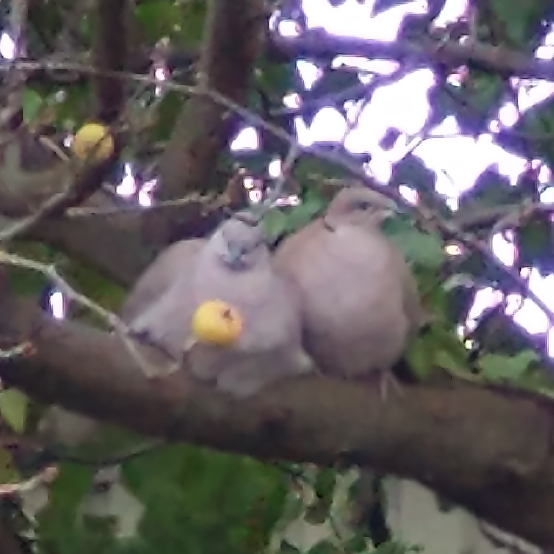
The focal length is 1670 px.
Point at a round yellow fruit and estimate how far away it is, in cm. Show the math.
Position in the image: (216, 323)
Edge pixels: (192, 316), (241, 329)
Span in pixels = sqrt((241 - 192)^2 + (329 - 316)^2) = 51 px
Actual span: about 3.6 cm
Depth = focal length * actual span / span in pixels = 1670 * 3.6 / 51 = 117.9 cm
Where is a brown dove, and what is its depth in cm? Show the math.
Position in the image: (352, 288)
Edge pixels: (337, 194), (384, 393)
Span in pixels = sqrt((384 - 337)^2 + (393 - 194)^2) = 204 px
Actual span: about 17.0 cm
Depth = focal length * actual span / span in pixels = 1670 * 17.0 / 204 = 139.2 cm
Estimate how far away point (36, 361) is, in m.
1.172
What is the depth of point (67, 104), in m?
1.614
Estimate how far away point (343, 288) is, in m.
1.365
